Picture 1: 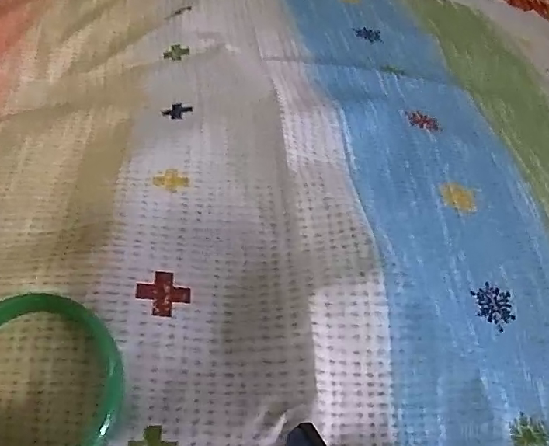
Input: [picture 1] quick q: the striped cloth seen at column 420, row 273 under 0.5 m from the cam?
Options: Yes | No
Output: Yes
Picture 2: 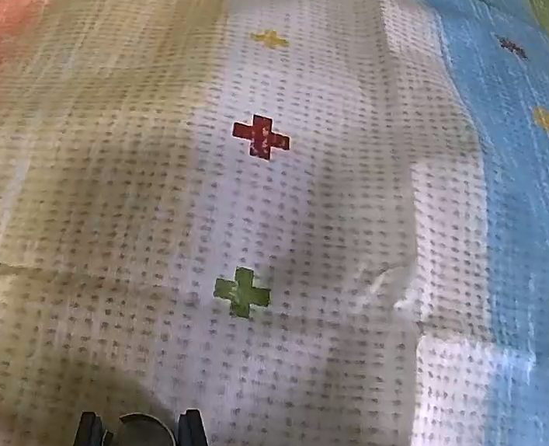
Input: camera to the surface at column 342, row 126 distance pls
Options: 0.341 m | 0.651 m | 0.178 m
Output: 0.178 m
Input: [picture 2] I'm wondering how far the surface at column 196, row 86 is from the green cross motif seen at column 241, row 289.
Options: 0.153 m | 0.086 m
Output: 0.086 m
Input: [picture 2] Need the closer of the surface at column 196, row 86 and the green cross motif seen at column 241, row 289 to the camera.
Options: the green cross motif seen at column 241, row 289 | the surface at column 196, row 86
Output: the green cross motif seen at column 241, row 289
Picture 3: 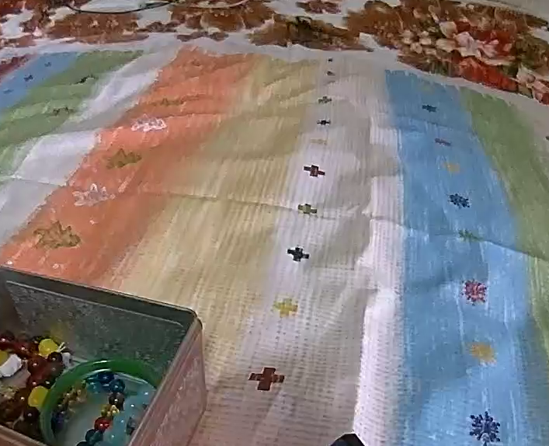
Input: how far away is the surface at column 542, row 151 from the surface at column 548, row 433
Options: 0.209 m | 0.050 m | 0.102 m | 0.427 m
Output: 0.427 m
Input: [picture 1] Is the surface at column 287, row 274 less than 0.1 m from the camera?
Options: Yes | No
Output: No
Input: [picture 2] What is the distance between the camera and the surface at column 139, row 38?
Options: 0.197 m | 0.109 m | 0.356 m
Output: 0.197 m
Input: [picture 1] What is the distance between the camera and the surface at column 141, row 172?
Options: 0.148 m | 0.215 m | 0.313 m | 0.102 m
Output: 0.215 m
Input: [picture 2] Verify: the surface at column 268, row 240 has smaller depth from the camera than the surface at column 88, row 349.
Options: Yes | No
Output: No
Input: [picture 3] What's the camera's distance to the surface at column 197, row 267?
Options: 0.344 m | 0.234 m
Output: 0.344 m
